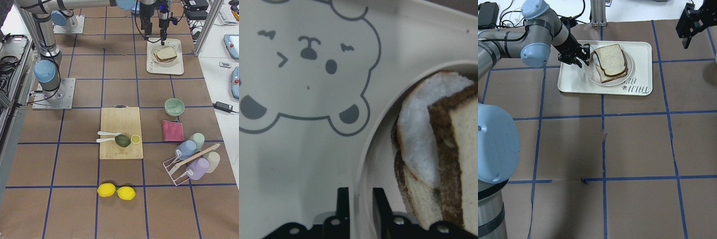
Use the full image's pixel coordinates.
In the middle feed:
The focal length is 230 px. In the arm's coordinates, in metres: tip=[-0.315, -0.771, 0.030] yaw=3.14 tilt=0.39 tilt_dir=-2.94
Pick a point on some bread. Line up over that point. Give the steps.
Bread: at (476, 148)
Spot straight below the gripper: (343, 189)
Error right in the picture ≈ 0.070 m
Error up in the picture ≈ 0.036 m
Picture right, in the arm's axes = (cos(yaw), sin(yaw)) = (cos(3.14), sin(3.14)) = (-1.000, 0.002)
Picture up, in the arm's axes = (-sin(yaw), cos(yaw)) = (-0.002, -1.000)
Move = error right × picture right + error up × picture up = 0.070 × (-1.000, 0.002) + 0.036 × (-0.002, -1.000) = (-0.070, -0.036) m
Goal = tip + move = (-0.315, -0.771) + (-0.070, -0.036) = (-0.385, -0.807) m
Distance to move = √((-0.070)² + (-0.036)²) = 0.079 m
Lined up already (within 0.02 m)? 0.079 ≥ 0.02, so no
